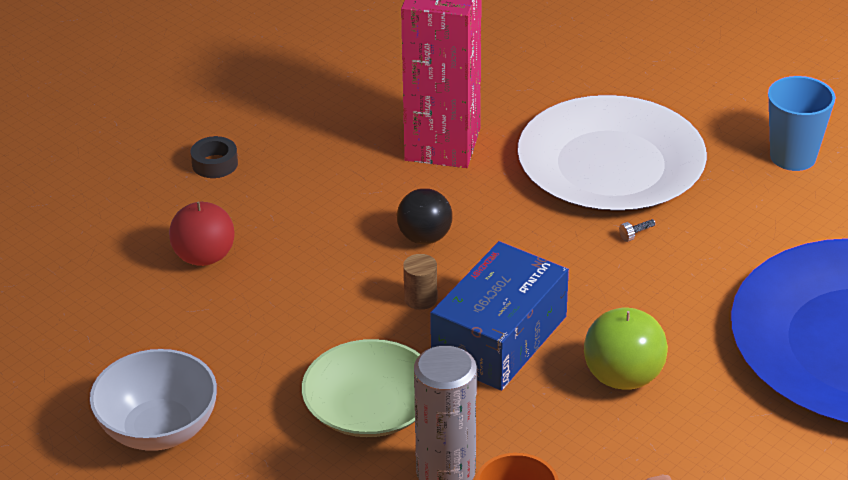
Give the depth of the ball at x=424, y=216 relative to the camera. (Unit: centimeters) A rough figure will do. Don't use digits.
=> One hundred ninety-three centimetres.
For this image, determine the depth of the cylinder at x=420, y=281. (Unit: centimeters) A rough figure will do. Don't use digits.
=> One hundred eighty-seven centimetres.
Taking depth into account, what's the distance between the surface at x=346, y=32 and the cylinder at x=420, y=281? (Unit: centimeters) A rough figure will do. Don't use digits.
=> Forty-nine centimetres.
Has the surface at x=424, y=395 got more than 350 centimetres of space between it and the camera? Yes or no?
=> No.
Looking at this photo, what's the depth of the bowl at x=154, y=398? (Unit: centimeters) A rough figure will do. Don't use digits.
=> One hundred eighty centimetres.
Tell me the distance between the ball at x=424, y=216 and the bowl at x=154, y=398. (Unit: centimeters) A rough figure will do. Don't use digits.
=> Thirty-three centimetres.
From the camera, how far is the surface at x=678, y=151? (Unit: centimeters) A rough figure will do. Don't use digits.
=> Two hundred seven centimetres.
